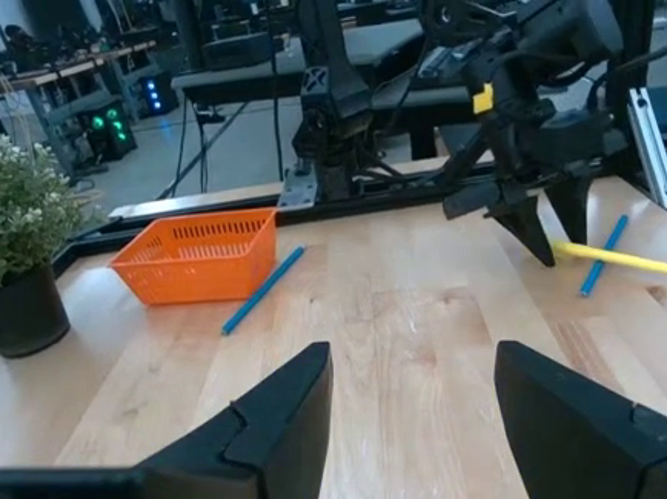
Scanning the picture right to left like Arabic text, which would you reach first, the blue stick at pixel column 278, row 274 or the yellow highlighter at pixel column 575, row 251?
The yellow highlighter.
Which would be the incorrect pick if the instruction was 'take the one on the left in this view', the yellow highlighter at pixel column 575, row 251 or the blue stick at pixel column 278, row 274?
The yellow highlighter.
